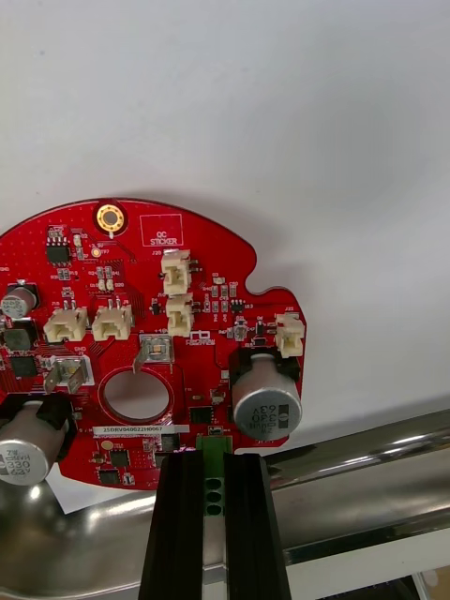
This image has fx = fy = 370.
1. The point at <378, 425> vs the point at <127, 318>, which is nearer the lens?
point at <127, 318>
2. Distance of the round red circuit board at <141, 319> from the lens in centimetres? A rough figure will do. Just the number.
10
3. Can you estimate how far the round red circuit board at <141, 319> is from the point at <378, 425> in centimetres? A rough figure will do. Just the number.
11
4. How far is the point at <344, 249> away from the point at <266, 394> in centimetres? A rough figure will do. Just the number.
5
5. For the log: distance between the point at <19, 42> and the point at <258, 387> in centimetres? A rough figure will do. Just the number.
9
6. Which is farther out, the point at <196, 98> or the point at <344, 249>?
point at <344, 249>
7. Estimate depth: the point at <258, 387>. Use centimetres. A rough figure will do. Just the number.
9
